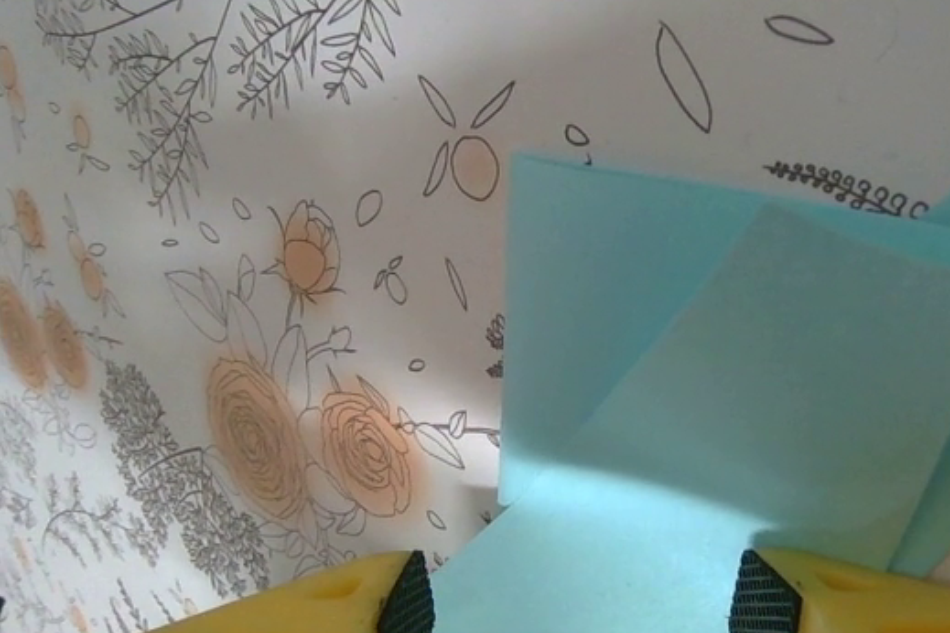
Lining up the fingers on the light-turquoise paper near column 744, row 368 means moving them 2 cm right and 3 cm up.
